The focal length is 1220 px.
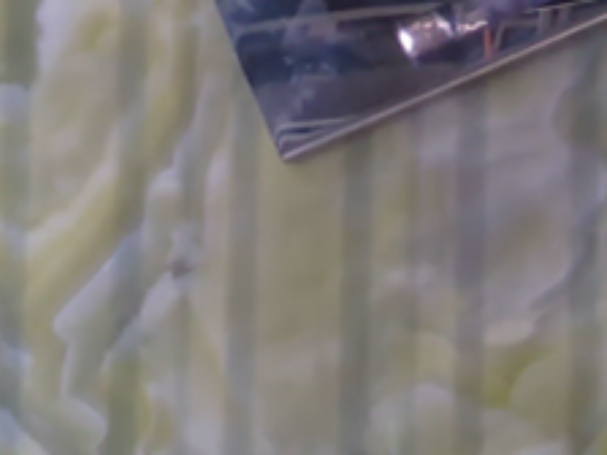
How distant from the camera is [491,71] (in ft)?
1.377

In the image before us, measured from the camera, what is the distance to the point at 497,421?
0.421m

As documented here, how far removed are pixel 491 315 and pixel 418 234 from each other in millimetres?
38

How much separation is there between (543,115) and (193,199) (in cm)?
12.5

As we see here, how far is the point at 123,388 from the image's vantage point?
0.438 metres

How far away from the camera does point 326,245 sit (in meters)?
0.429

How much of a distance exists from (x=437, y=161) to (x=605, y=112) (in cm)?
6.1

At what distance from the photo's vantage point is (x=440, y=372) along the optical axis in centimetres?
42.4

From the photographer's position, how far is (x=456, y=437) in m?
0.424

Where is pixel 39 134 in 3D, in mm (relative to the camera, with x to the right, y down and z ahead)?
(-91, -33, 441)

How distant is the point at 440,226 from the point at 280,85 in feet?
0.242

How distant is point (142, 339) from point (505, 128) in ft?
0.478

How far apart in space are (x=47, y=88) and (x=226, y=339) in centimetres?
10.8

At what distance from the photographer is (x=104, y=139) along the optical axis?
0.438 m

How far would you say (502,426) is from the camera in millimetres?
421

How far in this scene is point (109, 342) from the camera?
43.9 centimetres

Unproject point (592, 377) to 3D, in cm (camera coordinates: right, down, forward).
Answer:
(9.9, 5.2, 41.7)

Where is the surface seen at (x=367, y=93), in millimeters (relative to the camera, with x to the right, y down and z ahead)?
(22, -46, 420)
